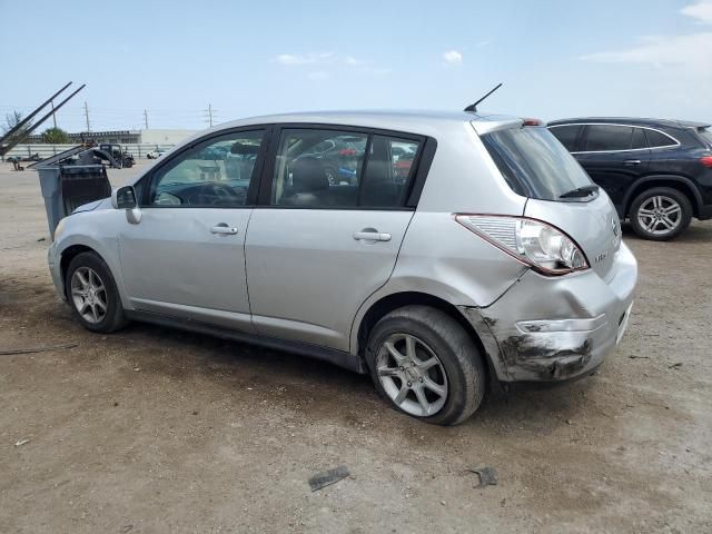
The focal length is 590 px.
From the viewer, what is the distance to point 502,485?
107 inches

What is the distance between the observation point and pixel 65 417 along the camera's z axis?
3.42 meters

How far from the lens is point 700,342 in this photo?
445 centimetres

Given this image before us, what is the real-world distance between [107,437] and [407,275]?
6.02ft

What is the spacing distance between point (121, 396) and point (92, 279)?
4.53 ft

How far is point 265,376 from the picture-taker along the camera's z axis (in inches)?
156

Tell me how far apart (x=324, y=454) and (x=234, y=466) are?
45 cm

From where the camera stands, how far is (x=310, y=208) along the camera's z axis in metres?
3.46

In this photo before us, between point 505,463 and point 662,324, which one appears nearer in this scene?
point 505,463

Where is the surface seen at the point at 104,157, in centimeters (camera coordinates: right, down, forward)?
(-412, -179, 966)

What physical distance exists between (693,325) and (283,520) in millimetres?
3888

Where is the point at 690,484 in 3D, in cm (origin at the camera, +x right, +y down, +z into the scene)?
(152, 99, 269)

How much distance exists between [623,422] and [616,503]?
2.63 ft

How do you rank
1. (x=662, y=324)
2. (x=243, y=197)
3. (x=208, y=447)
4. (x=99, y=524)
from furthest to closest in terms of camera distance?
1. (x=662, y=324)
2. (x=243, y=197)
3. (x=208, y=447)
4. (x=99, y=524)

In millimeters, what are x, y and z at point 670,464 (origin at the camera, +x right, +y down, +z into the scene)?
(1522, 956, 2859)

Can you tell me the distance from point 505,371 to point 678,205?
6.71 m

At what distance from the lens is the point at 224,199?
3.87 m

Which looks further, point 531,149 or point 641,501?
point 531,149

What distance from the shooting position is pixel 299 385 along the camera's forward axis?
150 inches

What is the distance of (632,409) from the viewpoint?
3422 mm

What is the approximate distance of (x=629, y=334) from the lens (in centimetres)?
463

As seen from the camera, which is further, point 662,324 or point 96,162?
point 96,162

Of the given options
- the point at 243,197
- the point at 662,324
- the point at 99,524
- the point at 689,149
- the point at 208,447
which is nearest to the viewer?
the point at 99,524
